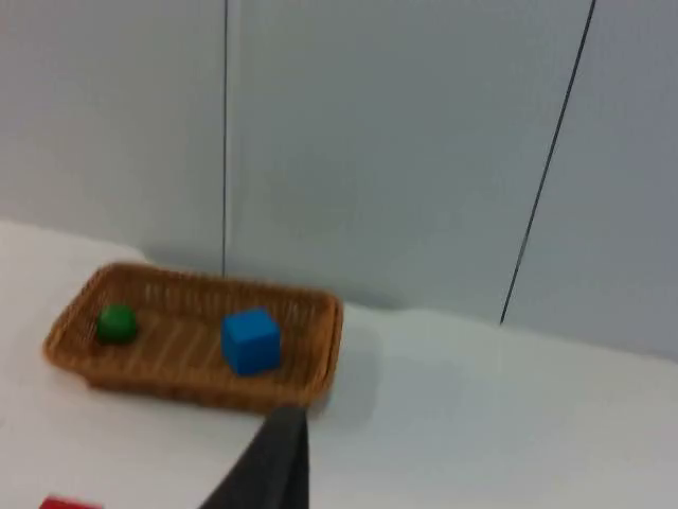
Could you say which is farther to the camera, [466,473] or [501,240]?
[501,240]

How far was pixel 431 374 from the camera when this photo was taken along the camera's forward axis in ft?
2.51

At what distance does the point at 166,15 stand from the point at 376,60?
0.839 ft

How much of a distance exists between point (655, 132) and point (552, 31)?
156mm

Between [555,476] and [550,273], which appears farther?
[550,273]

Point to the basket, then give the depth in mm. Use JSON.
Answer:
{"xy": [192, 375], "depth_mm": 632}

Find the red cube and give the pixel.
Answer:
(72, 506)

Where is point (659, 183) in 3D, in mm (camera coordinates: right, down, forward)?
(359, -99, 728)

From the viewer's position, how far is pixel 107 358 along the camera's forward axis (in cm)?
71.0

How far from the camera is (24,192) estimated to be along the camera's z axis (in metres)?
0.95

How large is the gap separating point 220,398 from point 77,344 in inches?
6.70

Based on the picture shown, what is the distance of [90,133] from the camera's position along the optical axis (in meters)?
0.88

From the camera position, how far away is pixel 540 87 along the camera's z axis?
71.2 centimetres

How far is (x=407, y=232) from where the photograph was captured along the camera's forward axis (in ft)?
2.77

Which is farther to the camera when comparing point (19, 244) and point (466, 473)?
point (19, 244)

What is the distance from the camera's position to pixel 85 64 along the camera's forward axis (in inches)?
32.46

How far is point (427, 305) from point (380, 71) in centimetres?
32.4

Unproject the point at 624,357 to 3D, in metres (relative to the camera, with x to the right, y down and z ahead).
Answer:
(0.369, 0.109, 0.839)

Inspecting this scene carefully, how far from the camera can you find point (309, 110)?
78.8 centimetres
